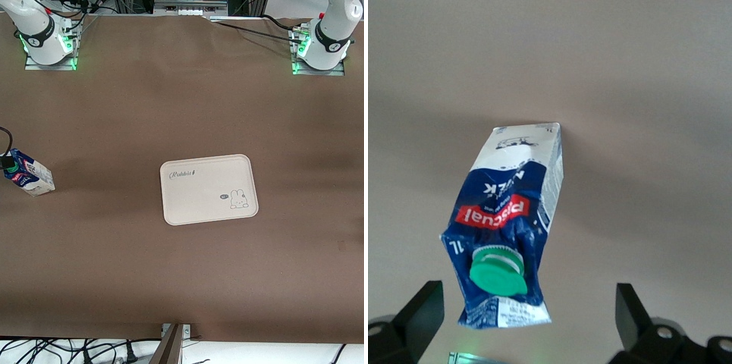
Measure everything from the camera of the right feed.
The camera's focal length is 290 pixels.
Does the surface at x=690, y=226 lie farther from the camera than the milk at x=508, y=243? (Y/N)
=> Y
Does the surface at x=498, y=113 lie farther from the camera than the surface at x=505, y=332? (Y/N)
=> N
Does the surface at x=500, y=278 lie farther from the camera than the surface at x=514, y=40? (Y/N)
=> N
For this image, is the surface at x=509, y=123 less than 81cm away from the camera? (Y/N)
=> Y
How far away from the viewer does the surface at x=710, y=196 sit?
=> 35.2cm
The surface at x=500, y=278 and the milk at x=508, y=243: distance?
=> 2.0cm
